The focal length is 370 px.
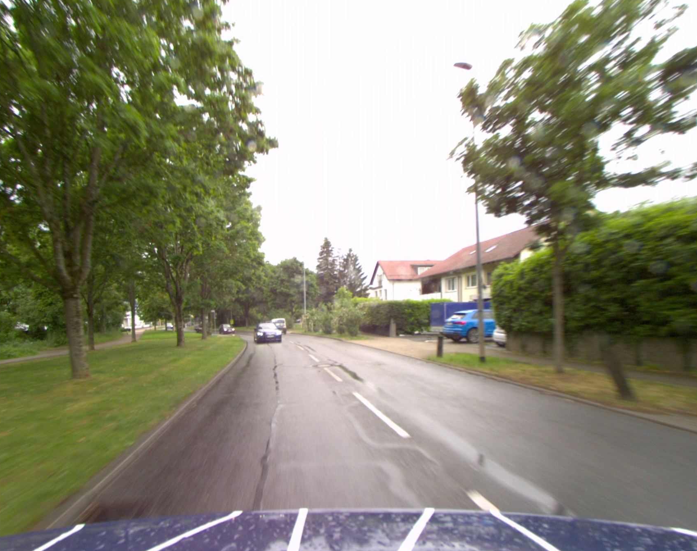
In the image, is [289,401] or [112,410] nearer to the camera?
[112,410]

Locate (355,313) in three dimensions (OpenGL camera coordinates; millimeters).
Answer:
(332, -2799, -27014)

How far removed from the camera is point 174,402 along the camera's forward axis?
6857mm

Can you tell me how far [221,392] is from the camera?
8424 millimetres

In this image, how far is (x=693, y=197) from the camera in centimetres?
1055

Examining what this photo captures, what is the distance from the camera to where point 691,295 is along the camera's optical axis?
9.16 m

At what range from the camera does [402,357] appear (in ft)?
47.1

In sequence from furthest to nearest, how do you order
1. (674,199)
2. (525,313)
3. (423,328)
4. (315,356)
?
(423,328), (315,356), (525,313), (674,199)

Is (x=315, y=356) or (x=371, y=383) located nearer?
(x=371, y=383)

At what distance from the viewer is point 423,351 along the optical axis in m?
15.7

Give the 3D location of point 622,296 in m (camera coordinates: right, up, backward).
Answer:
(6.44, -0.58, -9.76)

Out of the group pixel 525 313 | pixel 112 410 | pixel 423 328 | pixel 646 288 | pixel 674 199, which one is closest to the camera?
pixel 112 410

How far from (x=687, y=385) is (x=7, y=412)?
40.9 feet

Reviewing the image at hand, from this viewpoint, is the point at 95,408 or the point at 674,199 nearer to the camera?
the point at 95,408

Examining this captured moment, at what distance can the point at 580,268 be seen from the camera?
1064cm

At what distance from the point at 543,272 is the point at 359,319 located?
16681 millimetres

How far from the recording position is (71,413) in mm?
5869

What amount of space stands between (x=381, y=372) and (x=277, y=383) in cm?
314

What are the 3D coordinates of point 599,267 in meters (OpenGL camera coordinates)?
(6.13, 0.11, -10.20)

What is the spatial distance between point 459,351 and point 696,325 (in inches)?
304

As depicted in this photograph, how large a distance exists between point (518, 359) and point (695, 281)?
4819 mm

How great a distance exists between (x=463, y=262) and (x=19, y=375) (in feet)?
113

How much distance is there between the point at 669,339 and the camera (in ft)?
29.3
